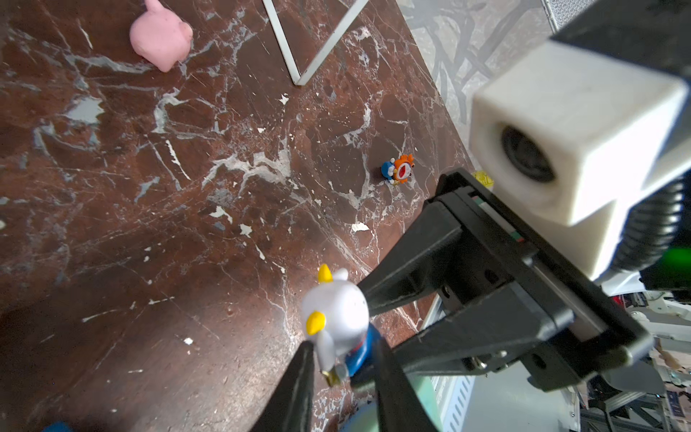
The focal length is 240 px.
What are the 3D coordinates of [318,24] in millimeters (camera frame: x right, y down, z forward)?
(-36, -243, 331)

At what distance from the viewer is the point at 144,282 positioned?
0.523 feet

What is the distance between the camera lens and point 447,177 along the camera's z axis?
0.460 feet

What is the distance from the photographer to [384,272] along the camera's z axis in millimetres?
118

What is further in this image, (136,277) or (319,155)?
(319,155)

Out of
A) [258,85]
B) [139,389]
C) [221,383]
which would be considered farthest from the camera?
[258,85]

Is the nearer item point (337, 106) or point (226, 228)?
point (226, 228)

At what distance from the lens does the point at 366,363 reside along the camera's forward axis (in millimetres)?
103

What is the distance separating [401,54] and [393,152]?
224 millimetres

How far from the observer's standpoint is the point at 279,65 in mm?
272

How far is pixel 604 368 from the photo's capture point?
9.1 centimetres

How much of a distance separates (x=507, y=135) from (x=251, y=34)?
291mm

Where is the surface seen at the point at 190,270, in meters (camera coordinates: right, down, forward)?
(-0.112, 0.038, 0.176)

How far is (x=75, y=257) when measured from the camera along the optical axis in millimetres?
143

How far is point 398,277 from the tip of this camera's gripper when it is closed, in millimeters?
43

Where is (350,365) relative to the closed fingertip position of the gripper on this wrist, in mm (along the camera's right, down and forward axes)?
(3, 7, 6)

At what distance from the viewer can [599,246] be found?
0.08 m

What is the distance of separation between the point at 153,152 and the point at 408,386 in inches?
8.37

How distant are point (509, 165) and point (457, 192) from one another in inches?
2.65

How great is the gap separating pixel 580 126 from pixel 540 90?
1.2cm

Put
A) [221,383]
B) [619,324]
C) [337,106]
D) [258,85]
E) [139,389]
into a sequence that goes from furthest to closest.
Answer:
[337,106]
[258,85]
[221,383]
[139,389]
[619,324]

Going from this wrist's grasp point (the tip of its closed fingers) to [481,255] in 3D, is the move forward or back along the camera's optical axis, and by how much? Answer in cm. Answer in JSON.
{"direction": "forward", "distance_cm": 2.0}

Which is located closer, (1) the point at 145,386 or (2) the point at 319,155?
(1) the point at 145,386

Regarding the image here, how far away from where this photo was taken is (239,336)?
0.609 feet

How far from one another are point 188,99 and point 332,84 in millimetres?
180

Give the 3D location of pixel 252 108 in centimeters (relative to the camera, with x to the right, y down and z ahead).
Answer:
(-9.0, -9.7, 23.8)

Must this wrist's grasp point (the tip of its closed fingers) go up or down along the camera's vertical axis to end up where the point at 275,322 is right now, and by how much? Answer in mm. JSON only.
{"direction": "down", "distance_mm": 34}
